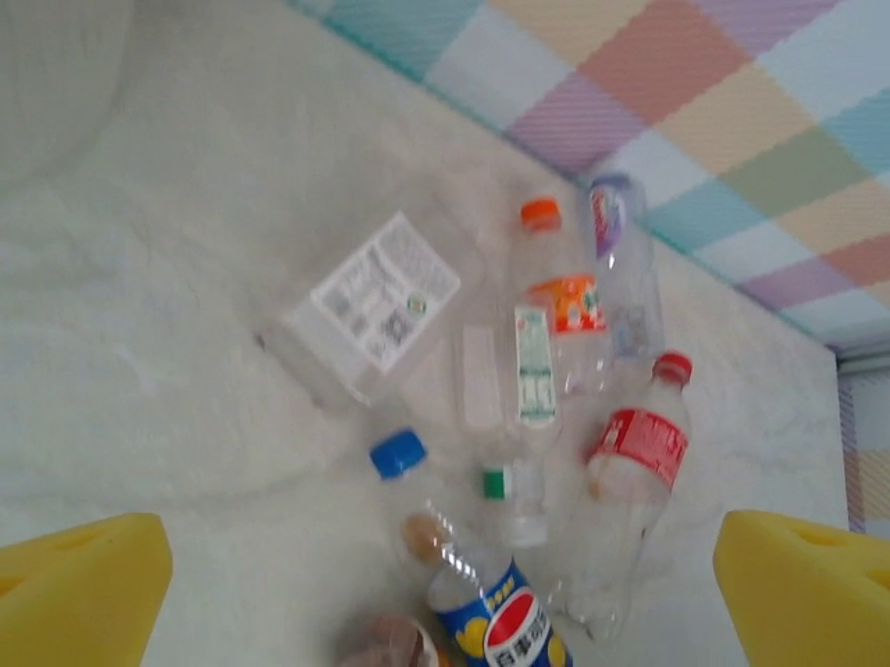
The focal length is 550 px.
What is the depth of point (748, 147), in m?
0.46
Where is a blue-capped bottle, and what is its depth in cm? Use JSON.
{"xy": [480, 596], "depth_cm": 29.8}
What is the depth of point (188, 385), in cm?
29.8
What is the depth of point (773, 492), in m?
0.56
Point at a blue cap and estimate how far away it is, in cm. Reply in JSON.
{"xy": [399, 452], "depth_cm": 30.6}
